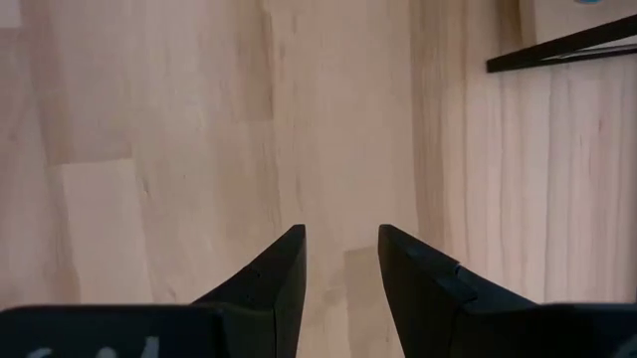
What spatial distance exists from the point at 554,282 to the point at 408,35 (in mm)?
284

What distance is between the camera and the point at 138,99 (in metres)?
0.203

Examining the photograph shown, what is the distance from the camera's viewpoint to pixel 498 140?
0.284 metres

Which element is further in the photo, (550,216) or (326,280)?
(550,216)

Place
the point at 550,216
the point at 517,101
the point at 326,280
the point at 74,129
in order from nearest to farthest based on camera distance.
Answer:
the point at 74,129
the point at 326,280
the point at 517,101
the point at 550,216

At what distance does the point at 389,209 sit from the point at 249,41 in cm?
16.3

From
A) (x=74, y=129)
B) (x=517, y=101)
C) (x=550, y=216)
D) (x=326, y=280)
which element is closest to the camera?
(x=74, y=129)

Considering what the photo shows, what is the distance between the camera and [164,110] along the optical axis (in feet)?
0.681

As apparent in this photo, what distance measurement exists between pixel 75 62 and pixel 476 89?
29.2 centimetres

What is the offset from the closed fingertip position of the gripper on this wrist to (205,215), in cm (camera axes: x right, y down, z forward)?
(-8.6, 0.5, 11.2)

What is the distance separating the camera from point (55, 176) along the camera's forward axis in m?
0.194

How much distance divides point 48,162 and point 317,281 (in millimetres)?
194

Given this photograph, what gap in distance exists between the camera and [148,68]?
203 mm

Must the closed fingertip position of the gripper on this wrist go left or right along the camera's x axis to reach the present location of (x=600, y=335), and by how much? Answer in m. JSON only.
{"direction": "right", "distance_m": 0.021}

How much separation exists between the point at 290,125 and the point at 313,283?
12.1cm

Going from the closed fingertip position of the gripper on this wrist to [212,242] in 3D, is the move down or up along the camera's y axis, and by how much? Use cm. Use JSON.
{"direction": "down", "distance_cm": 2.4}

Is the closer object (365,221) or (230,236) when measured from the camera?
(230,236)

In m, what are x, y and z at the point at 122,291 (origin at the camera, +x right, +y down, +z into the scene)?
(-0.128, 0.073, 0.211)

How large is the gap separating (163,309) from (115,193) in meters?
0.204

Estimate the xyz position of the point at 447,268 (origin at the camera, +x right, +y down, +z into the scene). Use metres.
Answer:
(0.029, 0.020, 0.071)

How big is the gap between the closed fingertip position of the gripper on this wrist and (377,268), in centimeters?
16.7

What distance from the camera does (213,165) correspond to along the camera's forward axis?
21.9 cm

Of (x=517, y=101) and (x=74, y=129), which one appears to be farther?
(x=517, y=101)

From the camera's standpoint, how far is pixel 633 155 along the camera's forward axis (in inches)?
13.14

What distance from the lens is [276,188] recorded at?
23.3cm

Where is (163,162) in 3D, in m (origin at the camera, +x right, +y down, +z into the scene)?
(-0.100, -0.012, 0.210)

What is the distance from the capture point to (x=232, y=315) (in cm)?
3.7
